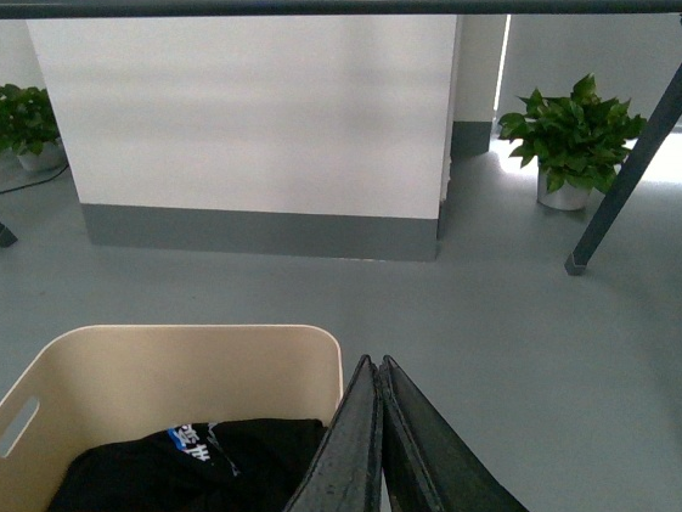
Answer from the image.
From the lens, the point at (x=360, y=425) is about 0.08 meters away.
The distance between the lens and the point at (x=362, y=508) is 0.06 meters.
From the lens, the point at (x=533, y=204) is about 1.47 meters away.
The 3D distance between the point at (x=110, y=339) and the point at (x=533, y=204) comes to 1.26 meters.
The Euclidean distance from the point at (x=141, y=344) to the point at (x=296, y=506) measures 0.60 meters.
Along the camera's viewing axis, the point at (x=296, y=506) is 0.06 meters out.
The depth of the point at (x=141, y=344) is 0.60 meters.
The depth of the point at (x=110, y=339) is 0.59 meters.
